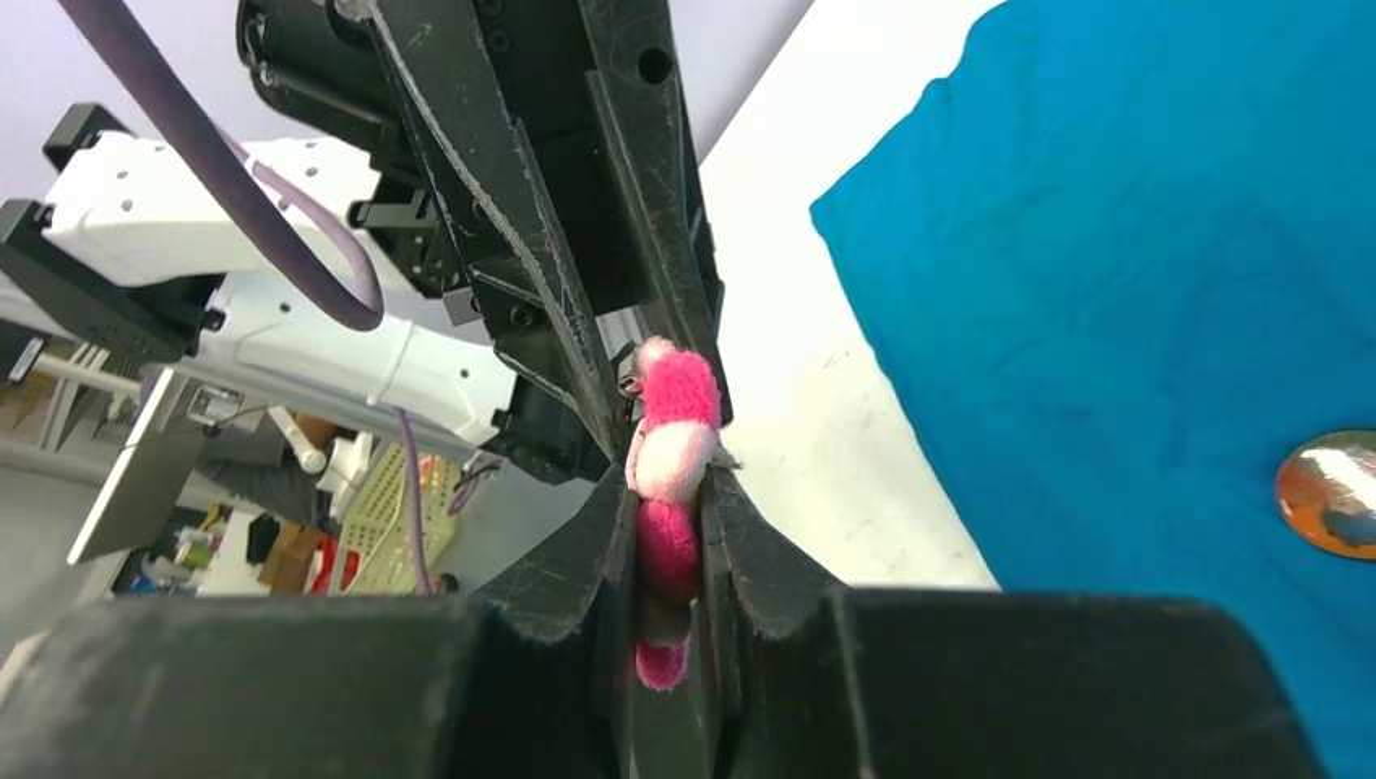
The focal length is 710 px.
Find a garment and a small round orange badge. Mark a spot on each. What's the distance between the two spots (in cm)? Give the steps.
Garment: pixel (1096, 228), depth ≈ 35.1 cm
Small round orange badge: pixel (1326, 477), depth ≈ 24.0 cm
Difference across the image ≈ 11.2 cm
Depth difference = 35.1 - 24.0 = 11.1 cm
Total distance = √(difference across the image² + depth difference²) = √(11.2² + 11.1²) = 15.8 cm
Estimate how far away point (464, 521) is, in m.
0.946
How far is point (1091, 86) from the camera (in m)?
0.383
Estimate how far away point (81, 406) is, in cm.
249.9
